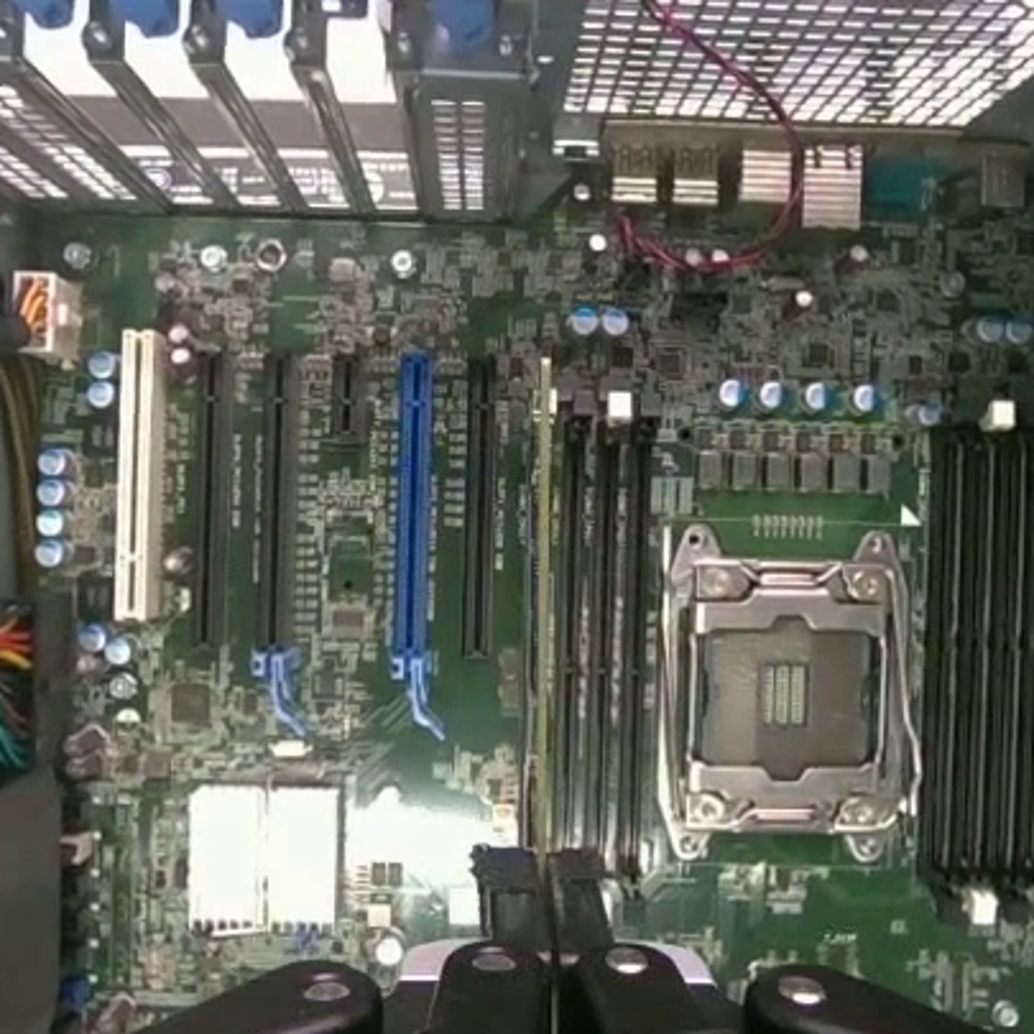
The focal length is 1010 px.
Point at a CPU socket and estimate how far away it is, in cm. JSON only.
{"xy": [785, 718], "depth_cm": 30.9}
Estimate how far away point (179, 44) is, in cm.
20.1
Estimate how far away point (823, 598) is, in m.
0.31
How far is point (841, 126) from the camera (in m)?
0.28
